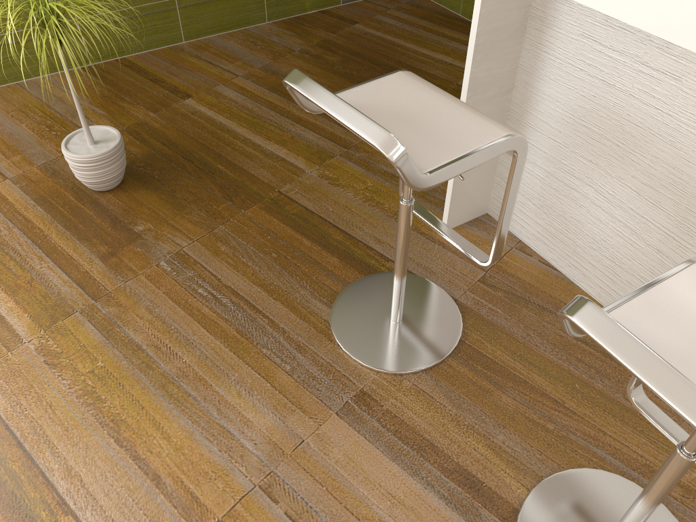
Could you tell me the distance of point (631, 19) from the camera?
1.30m

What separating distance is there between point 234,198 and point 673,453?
5.76ft

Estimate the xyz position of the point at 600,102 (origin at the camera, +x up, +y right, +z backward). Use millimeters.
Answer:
(447, 711, -1697)

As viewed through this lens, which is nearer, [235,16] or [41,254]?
[41,254]

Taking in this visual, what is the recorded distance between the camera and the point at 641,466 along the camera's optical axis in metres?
1.57

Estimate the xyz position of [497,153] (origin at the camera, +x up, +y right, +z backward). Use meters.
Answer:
(0.24, 0.34, -1.36)

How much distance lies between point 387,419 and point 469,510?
32 cm

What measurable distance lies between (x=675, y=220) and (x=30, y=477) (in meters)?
1.83

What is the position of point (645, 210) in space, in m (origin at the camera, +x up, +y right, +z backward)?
(0.14, 0.84, -1.70)

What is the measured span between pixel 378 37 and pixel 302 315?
2135mm

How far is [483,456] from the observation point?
1.59 meters

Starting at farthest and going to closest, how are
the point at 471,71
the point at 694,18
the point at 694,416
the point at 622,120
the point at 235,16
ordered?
the point at 235,16, the point at 471,71, the point at 622,120, the point at 694,18, the point at 694,416

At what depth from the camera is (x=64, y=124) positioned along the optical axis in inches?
109

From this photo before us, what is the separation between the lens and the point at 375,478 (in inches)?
60.9

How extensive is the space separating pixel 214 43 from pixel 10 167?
1378 mm

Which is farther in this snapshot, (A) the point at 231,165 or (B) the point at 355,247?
(A) the point at 231,165

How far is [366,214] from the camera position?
2314 millimetres

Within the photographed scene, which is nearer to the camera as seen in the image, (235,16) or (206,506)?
(206,506)

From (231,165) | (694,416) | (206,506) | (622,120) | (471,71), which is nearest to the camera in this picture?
(694,416)

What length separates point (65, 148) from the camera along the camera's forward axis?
7.44ft

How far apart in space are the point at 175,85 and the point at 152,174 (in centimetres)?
76

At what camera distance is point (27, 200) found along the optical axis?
2.36 metres

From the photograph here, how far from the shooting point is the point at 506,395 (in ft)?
5.68
